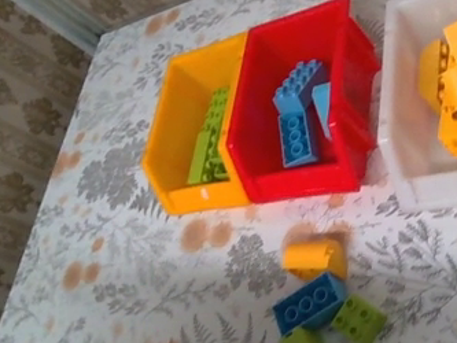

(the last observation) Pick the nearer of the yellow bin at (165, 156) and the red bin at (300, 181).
the red bin

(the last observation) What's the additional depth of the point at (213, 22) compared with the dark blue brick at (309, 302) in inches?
~12 in

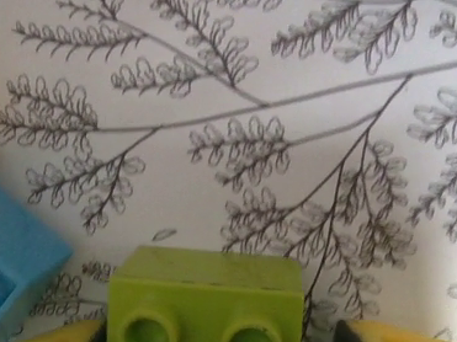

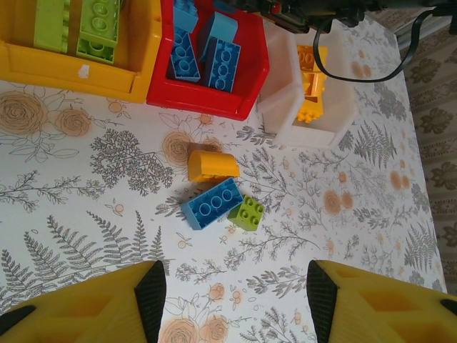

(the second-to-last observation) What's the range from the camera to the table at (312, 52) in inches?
~4 in

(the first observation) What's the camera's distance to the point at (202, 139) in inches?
~24 in

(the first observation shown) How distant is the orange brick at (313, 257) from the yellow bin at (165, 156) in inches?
~9 in

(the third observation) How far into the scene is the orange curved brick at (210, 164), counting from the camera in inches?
~11 in

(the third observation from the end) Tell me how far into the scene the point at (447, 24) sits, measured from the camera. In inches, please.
~18 in

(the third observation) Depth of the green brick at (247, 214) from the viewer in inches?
~12 in

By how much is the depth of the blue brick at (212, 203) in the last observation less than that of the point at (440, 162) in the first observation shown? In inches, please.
5 in

